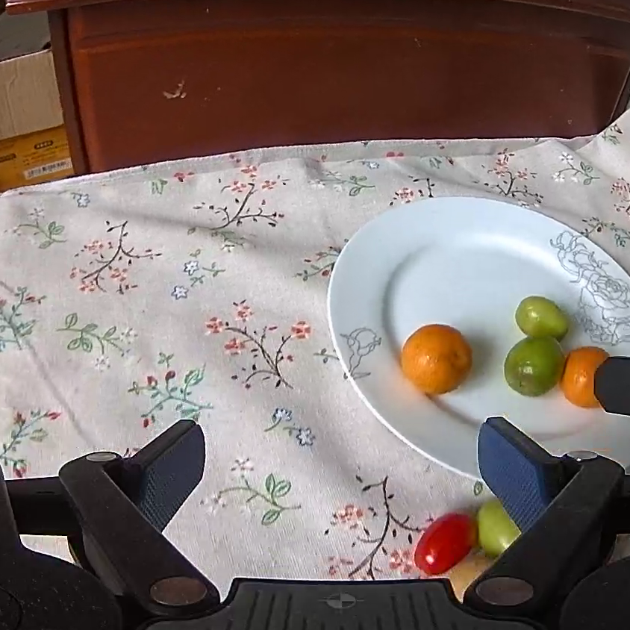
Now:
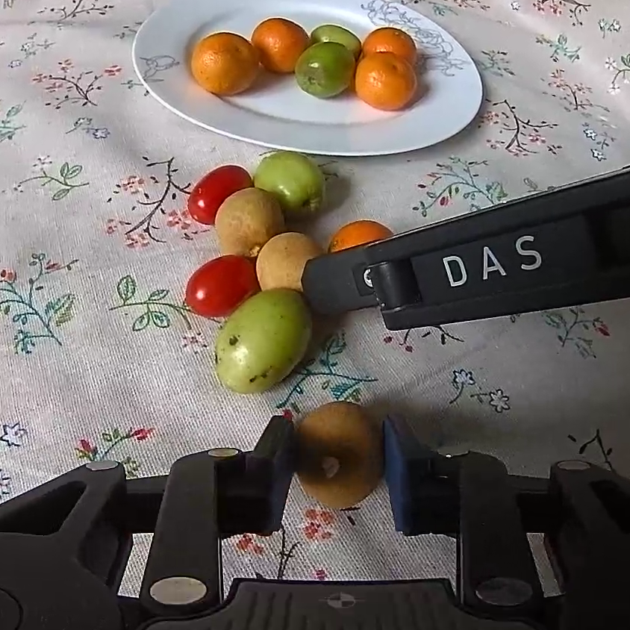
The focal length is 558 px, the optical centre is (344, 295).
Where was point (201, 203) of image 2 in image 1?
[429, 558]
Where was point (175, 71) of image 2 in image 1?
[379, 354]
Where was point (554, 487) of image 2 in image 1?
on the gripper
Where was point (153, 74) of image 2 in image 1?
[357, 363]
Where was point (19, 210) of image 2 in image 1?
[226, 533]
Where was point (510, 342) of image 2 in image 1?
out of view
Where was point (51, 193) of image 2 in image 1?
[259, 514]
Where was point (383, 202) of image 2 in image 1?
hidden
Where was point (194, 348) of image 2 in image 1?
out of view
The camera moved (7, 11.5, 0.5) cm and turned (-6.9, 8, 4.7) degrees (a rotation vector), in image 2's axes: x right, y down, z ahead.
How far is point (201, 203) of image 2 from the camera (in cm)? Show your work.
In image 1: (429, 558)
Lens distortion: too large to triangulate
Depth: about 21.4 cm
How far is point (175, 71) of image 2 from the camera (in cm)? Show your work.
In image 1: (379, 354)
Lens distortion: too large to triangulate
Depth: about 27.0 cm
